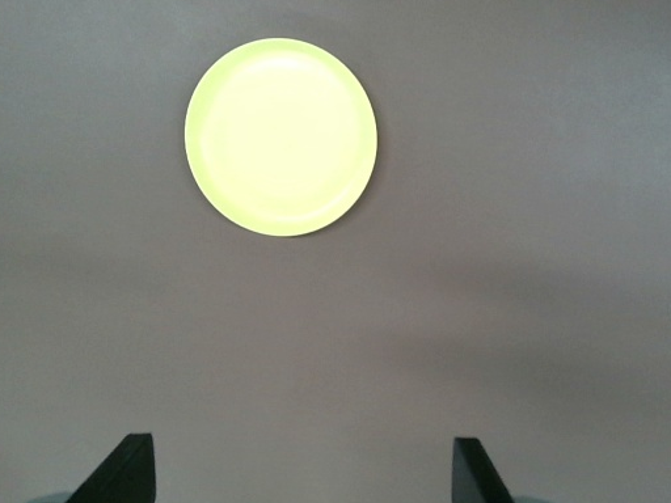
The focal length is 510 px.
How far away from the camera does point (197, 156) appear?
1.633 ft

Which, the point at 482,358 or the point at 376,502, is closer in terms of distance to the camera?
the point at 482,358

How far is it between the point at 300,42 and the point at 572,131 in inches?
10.65

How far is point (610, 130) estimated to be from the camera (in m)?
0.484

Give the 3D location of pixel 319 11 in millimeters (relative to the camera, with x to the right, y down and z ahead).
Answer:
(-15, -222, 472)

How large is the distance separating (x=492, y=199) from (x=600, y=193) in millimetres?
107

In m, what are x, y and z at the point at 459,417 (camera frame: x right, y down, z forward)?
(0.139, 0.187, 0.562)

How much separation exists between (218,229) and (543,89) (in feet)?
1.135

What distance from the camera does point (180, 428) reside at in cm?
58.4

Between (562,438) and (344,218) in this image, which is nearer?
(344,218)

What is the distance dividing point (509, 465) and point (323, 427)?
0.220m

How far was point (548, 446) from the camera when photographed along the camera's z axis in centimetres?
56.5

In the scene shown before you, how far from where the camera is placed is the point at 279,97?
48.6cm

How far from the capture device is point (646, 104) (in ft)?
1.564

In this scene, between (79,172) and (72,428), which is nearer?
(79,172)

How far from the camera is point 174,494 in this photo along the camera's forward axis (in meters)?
0.606

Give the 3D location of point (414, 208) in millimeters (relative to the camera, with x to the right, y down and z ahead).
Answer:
(80, -43, 510)

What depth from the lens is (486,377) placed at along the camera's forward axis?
1.803 feet

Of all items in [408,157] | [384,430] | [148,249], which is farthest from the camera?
[384,430]

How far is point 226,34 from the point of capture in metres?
0.481

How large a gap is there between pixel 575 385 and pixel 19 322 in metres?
0.619

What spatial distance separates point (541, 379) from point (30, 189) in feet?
1.893

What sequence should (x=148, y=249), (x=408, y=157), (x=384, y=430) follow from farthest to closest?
(x=384, y=430), (x=148, y=249), (x=408, y=157)
